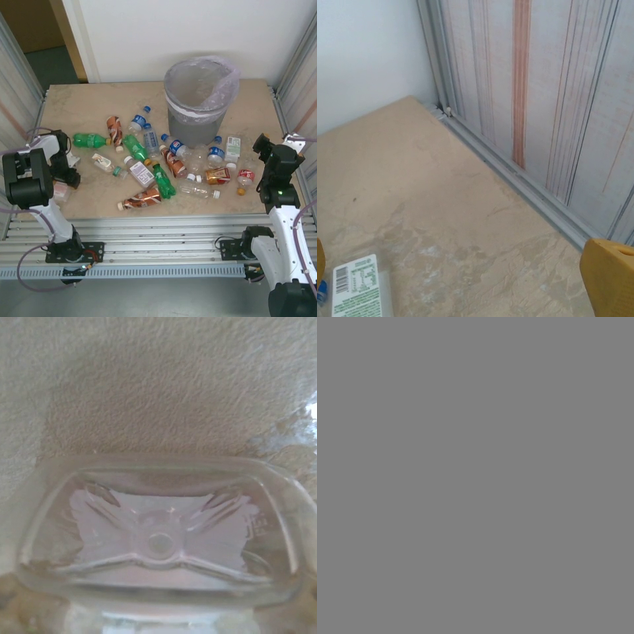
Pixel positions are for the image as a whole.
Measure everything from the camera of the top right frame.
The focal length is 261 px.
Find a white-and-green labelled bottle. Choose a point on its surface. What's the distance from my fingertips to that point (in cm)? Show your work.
Where the fingertips would meet: pixel (451, 250), depth ≈ 9.4 cm
White-and-green labelled bottle: pixel (363, 287), depth ≈ 28.6 cm
Forward = object depth − fingertip depth = 28.6 − 9.4 = 19.2 cm
Right of the fingertips ≈ -9.7 cm
Down from the fingertips ≈ 11.1 cm
Straight-line distance = √(forward² + right² + down²) = √(19.2² + (-9.7)² + 11.1²) = 24.2 cm
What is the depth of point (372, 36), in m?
0.556
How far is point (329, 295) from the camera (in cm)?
32.4
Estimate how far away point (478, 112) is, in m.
0.551
